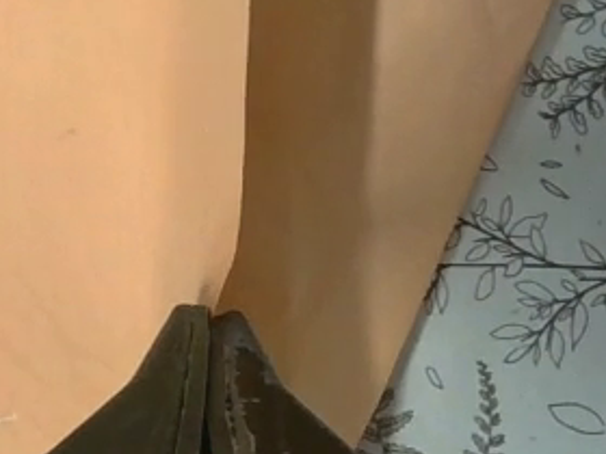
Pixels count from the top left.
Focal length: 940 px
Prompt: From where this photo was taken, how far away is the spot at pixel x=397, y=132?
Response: 17.9 centimetres

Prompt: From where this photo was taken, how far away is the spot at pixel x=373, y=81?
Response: 17.6 centimetres

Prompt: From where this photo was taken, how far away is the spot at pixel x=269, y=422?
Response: 9.3 centimetres

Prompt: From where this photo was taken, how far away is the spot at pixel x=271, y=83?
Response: 18.0 centimetres

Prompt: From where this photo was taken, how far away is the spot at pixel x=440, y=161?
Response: 18.0 centimetres

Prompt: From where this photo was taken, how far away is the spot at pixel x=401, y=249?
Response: 18.8 centimetres

